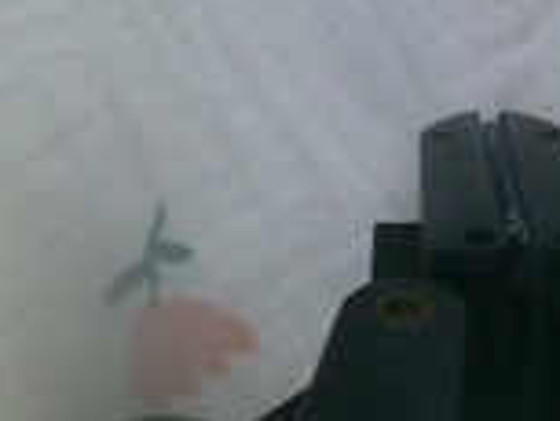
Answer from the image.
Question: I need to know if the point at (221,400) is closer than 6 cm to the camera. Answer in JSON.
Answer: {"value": false}

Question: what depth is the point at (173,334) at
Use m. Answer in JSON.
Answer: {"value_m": 0.101}

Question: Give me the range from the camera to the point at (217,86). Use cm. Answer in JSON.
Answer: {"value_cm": 13.0}

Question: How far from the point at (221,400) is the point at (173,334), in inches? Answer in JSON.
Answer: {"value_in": 0.4}

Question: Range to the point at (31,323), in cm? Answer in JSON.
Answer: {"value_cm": 10.6}

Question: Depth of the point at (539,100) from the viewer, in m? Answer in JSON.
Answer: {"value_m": 0.111}

